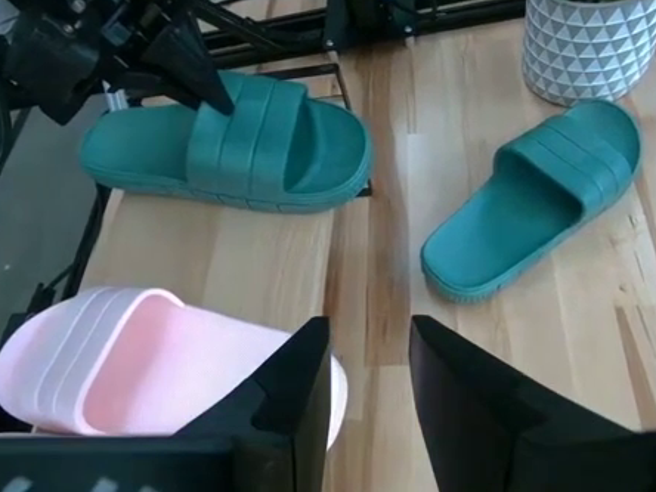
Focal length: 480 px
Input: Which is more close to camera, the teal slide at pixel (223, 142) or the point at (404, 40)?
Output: The teal slide at pixel (223, 142), by the look of it.
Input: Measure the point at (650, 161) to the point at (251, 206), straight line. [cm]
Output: About 40.9 cm.
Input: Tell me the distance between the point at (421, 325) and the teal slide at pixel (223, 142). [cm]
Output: Approximately 28.9 cm.
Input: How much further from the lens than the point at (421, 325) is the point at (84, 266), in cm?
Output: By about 51.2 cm.
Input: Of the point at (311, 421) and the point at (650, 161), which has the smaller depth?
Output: The point at (311, 421), it seems.
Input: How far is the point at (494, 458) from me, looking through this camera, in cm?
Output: About 6.3 cm.
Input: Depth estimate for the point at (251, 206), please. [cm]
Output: The camera is 39.8 cm from the point at (251, 206).
